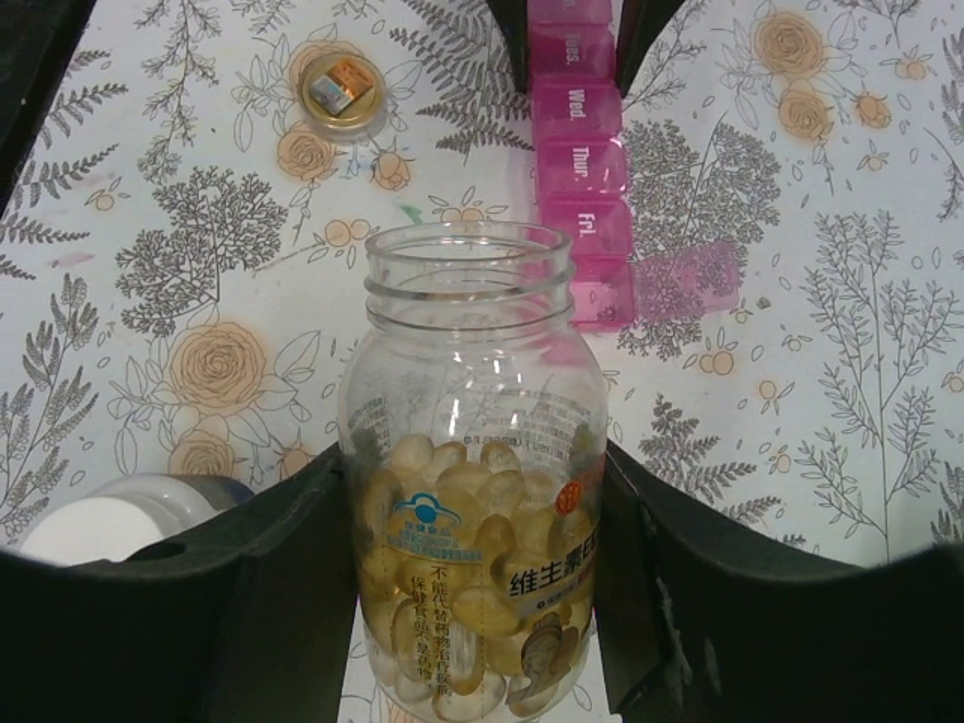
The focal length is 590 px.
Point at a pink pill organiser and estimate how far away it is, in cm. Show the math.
Pixel: (570, 106)
Endpoints: (532, 109), (621, 109)
Size in pixels = 621 - 532 = 89 px
Real size: about 4.0 cm
Distance from the camera = focal length * real size / size in pixels = 590 * 4.0 / 89 = 26.5 cm
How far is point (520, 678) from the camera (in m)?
0.109
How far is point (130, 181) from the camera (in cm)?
26.0
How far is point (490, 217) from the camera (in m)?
0.273
